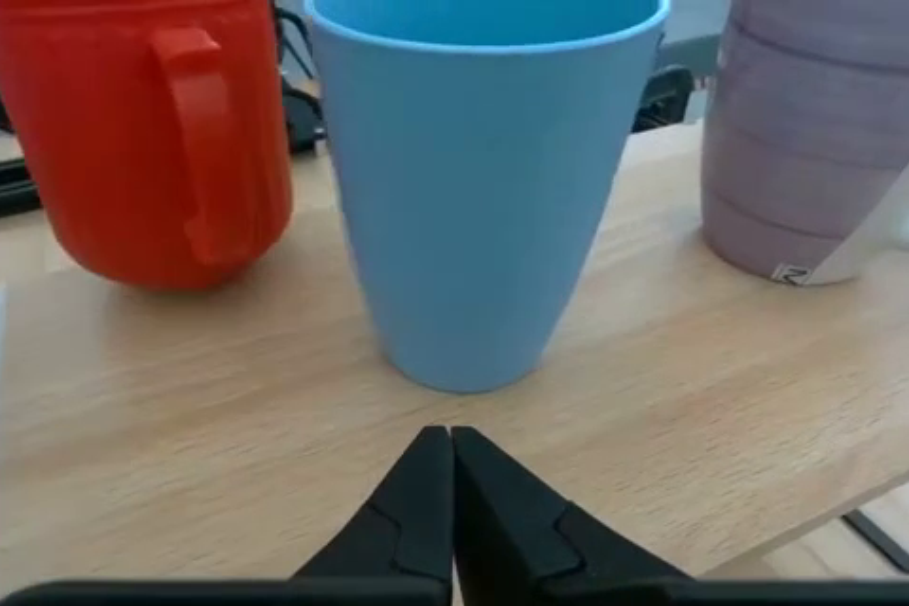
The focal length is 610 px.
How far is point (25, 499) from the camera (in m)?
0.16
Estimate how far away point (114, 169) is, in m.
0.17
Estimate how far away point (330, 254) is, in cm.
24.5
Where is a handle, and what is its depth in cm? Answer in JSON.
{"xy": [220, 228], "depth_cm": 18.3}
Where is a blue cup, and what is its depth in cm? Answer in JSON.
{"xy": [485, 88], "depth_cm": 11.0}
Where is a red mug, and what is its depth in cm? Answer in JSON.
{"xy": [135, 78], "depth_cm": 15.5}
